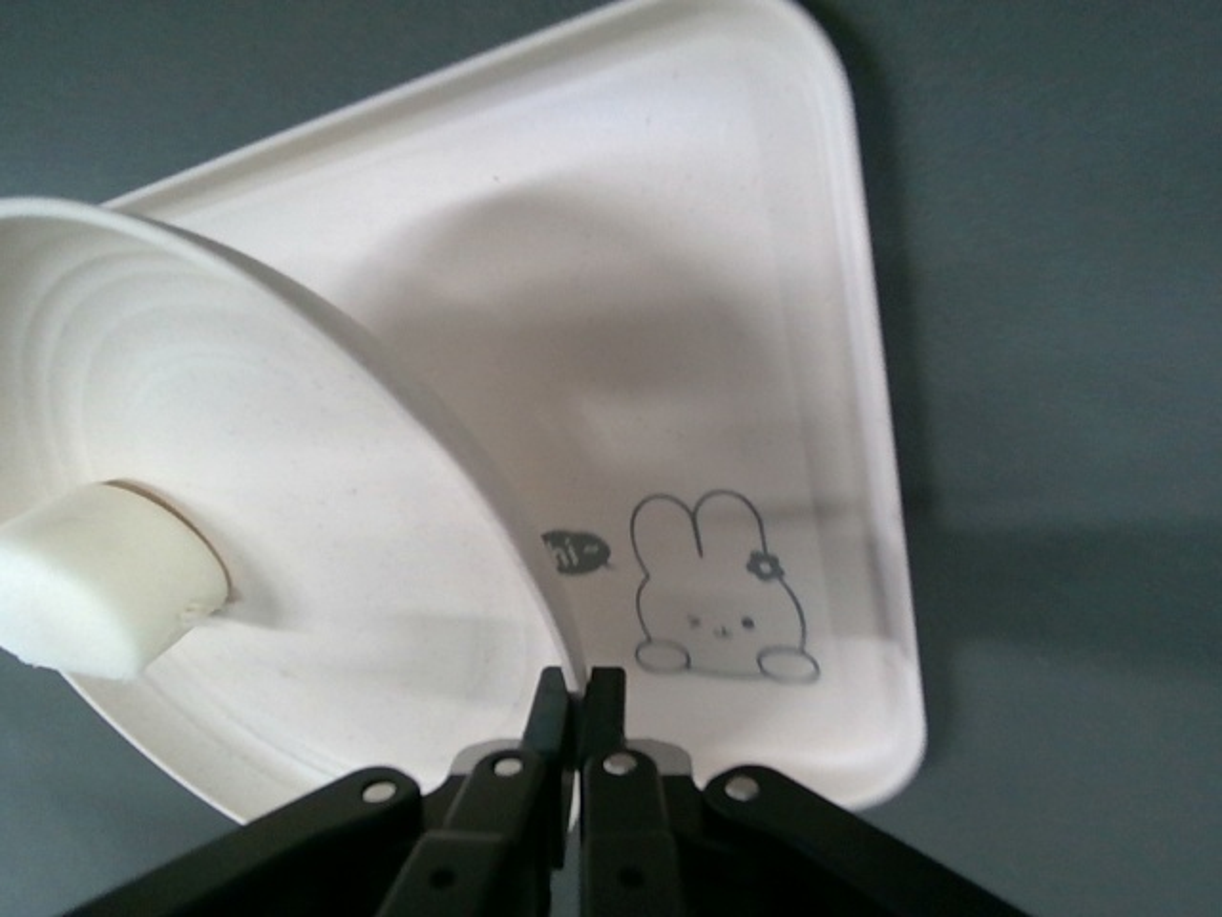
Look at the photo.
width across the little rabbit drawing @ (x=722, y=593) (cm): 5
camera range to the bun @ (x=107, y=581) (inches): 7
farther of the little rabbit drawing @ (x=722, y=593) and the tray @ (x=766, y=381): little rabbit drawing
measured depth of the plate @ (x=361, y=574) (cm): 18
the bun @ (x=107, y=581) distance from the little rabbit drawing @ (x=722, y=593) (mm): 159
